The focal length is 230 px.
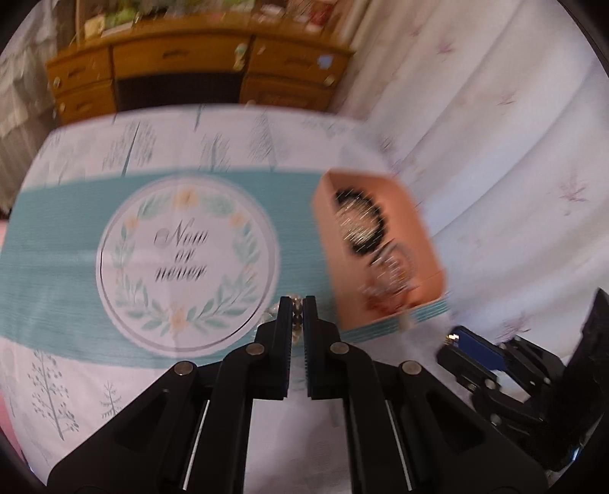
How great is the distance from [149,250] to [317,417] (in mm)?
236

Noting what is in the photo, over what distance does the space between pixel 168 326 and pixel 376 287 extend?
220 mm

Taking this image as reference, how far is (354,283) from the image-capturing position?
20.6cm

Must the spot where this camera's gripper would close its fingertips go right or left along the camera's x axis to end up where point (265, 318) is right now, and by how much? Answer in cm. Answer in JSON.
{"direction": "left", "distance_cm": 3.1}

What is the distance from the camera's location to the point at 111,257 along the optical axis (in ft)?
0.62

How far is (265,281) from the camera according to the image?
0.23 metres

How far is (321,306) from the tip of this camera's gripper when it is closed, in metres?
0.11

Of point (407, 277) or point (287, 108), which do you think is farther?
point (287, 108)

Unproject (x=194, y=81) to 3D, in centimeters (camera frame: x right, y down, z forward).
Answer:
(-36.3, -54.9, 61.7)

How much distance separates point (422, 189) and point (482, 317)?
0.32 m

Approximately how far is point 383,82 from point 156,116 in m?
0.58

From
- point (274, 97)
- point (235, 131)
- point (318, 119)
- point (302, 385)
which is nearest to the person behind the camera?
point (302, 385)

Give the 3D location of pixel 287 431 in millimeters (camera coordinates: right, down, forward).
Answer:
(-10, 178, 162)

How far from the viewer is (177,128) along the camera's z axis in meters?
0.30

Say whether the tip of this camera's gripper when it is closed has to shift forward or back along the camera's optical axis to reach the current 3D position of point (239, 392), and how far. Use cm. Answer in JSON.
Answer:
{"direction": "back", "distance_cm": 7.7}

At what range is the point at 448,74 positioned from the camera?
330 mm

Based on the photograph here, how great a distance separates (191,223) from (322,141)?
25.2 centimetres

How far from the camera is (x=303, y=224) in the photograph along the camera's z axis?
0.904ft

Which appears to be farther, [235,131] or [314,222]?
[235,131]

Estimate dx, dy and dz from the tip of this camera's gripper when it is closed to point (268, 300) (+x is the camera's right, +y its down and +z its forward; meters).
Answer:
(-0.030, 0.024, 0.091)

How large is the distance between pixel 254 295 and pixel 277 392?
162mm

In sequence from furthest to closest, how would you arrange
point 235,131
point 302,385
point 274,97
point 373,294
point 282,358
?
point 274,97 > point 235,131 > point 373,294 > point 302,385 > point 282,358

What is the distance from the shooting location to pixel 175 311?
189 mm

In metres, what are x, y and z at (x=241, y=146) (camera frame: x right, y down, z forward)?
(-0.083, -0.134, 0.310)

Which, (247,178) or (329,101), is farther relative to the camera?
(329,101)

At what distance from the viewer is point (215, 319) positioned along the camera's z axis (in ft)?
0.65

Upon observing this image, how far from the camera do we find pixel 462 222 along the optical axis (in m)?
0.35
